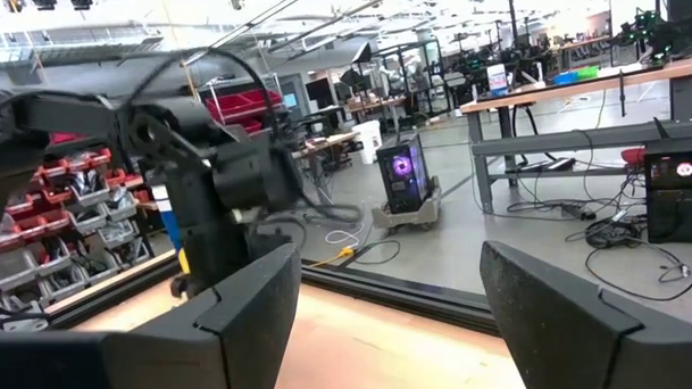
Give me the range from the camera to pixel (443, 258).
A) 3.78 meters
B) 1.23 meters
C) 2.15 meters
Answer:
C) 2.15 meters
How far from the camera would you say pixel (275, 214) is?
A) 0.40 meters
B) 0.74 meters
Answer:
A) 0.40 meters
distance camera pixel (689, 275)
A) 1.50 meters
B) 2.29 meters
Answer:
A) 1.50 meters
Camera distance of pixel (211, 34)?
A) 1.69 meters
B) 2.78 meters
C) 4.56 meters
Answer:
C) 4.56 meters
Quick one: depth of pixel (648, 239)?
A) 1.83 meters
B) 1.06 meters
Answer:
A) 1.83 meters
